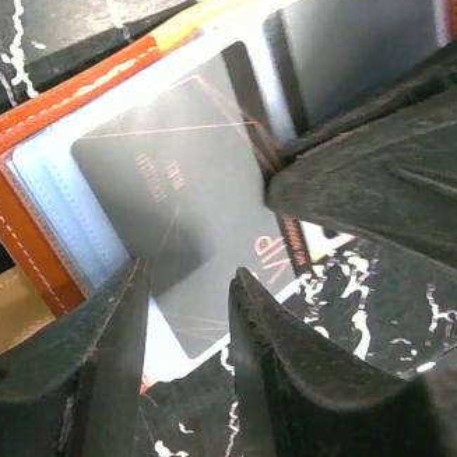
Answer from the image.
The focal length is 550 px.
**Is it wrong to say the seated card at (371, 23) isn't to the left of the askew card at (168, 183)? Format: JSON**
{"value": "no"}

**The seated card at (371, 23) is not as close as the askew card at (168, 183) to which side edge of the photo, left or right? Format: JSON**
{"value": "left"}

